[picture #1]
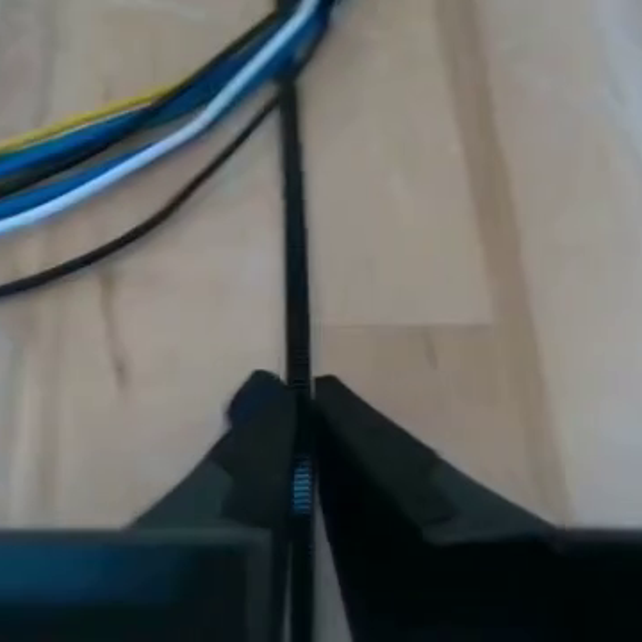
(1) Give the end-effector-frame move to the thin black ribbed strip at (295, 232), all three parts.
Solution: 1 mm left, 30 mm up and 25 mm forward.
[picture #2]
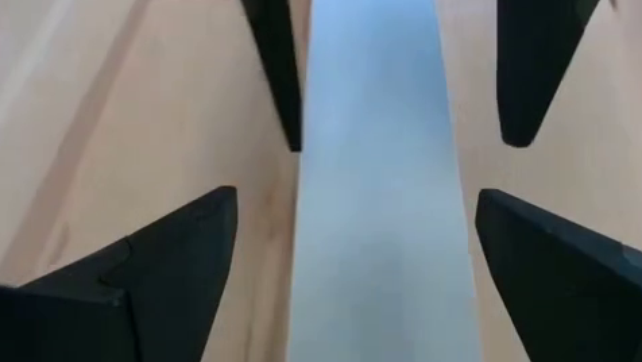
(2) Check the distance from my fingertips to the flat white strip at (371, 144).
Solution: 46 mm.
